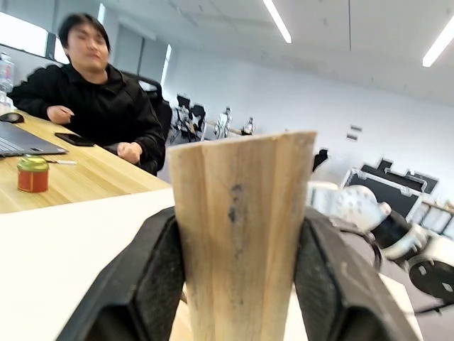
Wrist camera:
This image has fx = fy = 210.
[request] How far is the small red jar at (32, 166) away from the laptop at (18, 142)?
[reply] about 330 mm
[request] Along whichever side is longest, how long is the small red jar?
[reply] about 78 mm
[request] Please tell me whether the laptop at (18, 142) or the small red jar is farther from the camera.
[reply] the laptop
